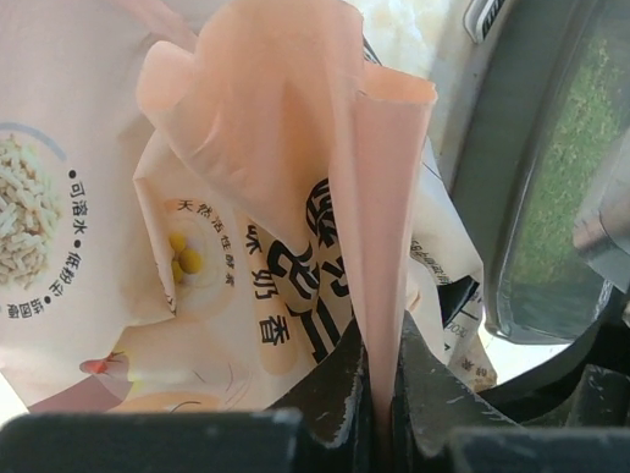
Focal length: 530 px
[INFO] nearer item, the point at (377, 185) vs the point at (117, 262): the point at (377, 185)
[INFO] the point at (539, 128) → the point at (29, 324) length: 25.4 cm
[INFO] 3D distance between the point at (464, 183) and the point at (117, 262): 21.7 cm
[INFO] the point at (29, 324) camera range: 19.8 cm
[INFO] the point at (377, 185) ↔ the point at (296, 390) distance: 4.3 cm
